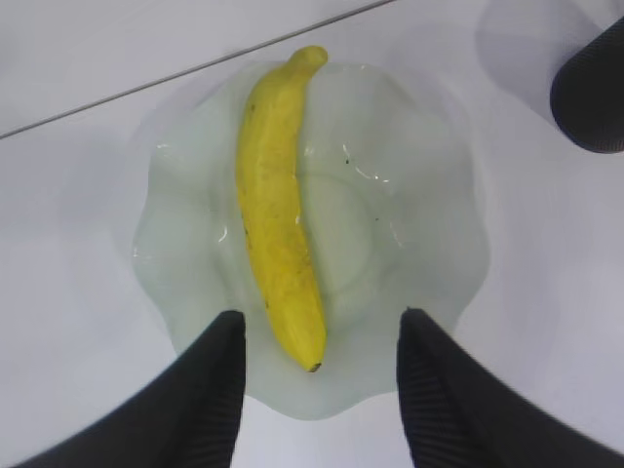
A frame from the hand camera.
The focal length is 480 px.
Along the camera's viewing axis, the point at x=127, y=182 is 35 centimeters out.
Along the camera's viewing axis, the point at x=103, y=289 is 34 centimeters out.
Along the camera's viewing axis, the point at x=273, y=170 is 30 centimeters out.
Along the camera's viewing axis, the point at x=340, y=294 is 34 centimeters out.
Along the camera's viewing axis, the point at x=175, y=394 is 8 centimeters out.
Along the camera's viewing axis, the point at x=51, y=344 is 34 centimeters out.
